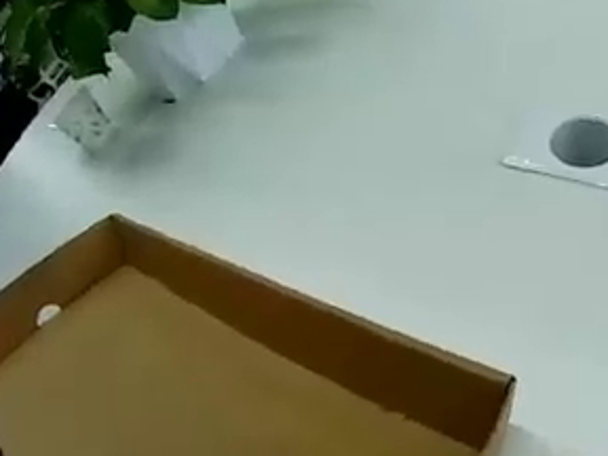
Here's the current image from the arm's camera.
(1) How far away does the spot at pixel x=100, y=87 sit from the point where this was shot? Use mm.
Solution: About 878 millimeters.
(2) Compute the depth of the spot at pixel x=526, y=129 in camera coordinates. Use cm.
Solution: About 24.3 centimeters.
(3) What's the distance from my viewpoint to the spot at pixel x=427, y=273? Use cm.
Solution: About 22.0 centimeters.
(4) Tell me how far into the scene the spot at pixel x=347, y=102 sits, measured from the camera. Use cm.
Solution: About 34.7 centimeters.
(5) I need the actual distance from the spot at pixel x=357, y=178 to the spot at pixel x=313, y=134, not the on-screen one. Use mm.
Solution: About 74 millimeters.
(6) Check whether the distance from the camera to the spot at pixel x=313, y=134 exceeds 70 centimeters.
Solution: Nope.
